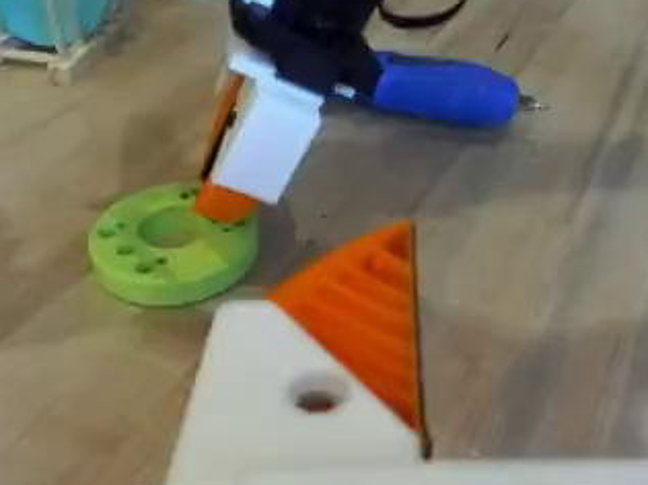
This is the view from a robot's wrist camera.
- Find the depth of the blue screwdriver located at (437, 91).
- 522 millimetres
- Please report the distance between the lens and point (40, 46).
- 639 millimetres
- Q: distance between point (616, 225) and the blue screwdriver located at (437, 91)?
- 157 millimetres
